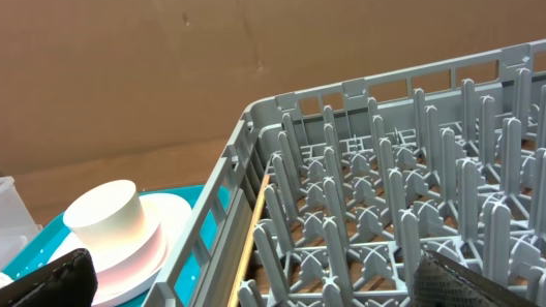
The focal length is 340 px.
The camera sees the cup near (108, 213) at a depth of 32.4 cm.
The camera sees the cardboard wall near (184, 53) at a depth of 58.9 cm.
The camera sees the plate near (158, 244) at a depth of 36.1 cm.
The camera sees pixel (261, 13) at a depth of 53.8 cm.
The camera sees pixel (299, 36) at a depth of 54.8 cm.
